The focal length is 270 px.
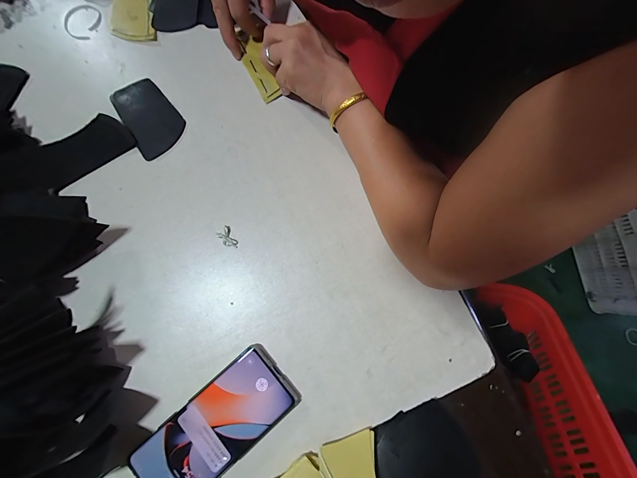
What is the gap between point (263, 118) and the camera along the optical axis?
352 millimetres

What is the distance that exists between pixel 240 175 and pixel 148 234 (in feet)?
0.43

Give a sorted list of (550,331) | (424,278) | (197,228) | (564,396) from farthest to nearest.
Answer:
(550,331)
(564,396)
(197,228)
(424,278)

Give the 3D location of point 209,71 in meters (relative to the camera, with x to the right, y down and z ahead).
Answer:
(-0.146, -0.225, 0.366)

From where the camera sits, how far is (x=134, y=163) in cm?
34.3

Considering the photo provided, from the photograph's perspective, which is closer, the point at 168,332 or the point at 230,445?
the point at 230,445

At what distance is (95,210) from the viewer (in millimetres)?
334

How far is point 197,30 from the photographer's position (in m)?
0.37

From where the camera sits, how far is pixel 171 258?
1.057 ft

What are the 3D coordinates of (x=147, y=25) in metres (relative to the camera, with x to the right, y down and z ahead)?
(-0.231, -0.289, 0.370)

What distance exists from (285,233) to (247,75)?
0.22 meters

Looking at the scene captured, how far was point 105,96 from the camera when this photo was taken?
0.35 m

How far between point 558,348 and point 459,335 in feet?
1.67

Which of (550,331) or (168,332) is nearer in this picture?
(168,332)

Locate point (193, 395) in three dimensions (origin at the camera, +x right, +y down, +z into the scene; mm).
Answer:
(-131, 163, 285)

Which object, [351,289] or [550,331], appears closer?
[351,289]

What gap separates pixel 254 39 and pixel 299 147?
0.17m

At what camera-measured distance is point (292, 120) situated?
35.1 centimetres

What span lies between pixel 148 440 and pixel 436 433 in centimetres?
29.1

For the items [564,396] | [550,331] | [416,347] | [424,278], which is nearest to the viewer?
[424,278]

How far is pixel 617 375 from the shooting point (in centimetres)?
93.5

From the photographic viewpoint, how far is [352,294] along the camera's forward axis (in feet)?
1.01

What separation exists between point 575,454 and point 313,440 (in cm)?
59.0
